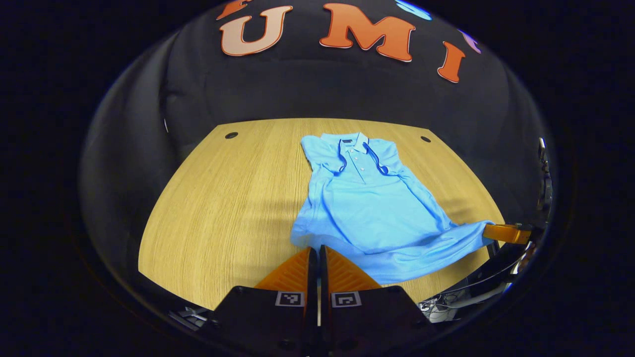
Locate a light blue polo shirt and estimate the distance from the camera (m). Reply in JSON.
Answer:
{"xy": [369, 208], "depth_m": 0.320}

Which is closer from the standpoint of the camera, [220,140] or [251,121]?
[220,140]

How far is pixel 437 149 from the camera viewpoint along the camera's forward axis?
55.6 cm

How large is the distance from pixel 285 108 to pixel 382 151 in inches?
18.16

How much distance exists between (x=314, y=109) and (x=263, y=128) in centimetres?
24.3

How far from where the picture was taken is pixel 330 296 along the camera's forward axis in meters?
0.064

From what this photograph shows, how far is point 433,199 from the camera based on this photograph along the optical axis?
13.13 inches

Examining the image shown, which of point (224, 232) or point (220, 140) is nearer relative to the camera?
point (224, 232)

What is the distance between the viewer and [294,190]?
364mm

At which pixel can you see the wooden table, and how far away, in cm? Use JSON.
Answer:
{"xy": [223, 208], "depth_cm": 31.5}

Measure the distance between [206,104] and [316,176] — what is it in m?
0.683

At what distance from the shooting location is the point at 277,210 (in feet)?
1.052

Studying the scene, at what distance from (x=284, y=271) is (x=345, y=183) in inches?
11.82

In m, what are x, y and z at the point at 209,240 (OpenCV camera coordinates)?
(-0.224, 0.139, 0.252)

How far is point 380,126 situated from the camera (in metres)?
0.653

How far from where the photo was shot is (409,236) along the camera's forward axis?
0.265 metres

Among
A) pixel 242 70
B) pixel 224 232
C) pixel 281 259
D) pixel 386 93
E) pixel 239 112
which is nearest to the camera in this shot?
pixel 281 259

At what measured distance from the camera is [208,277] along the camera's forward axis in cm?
19.2

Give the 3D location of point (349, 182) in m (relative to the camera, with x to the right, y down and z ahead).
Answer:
(0.076, 0.002, 0.376)
